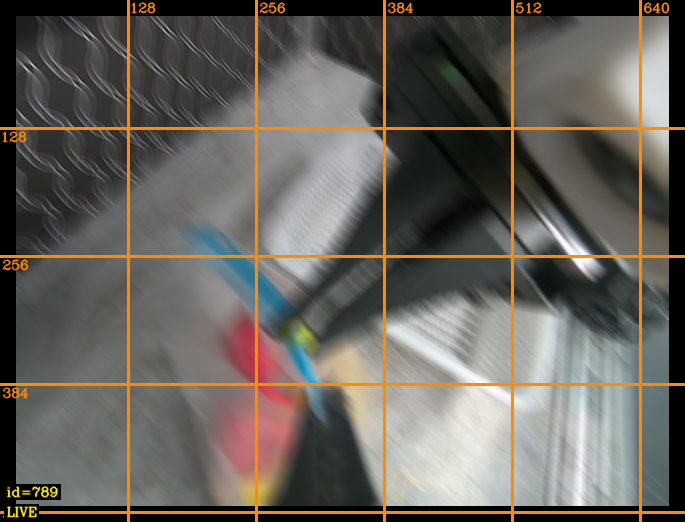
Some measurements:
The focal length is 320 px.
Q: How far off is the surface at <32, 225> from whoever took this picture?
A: Around 431 millimeters.
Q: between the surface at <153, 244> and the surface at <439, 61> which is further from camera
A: The surface at <153, 244>.
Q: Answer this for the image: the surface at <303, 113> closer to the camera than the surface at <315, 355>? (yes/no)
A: No.
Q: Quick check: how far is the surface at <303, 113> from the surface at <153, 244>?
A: Around 393 millimeters.
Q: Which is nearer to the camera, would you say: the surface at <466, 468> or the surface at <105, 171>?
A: The surface at <466, 468>.
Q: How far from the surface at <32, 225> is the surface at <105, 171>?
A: Around 120 millimeters.
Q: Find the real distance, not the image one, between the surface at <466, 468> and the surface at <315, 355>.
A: Around 388 millimeters.
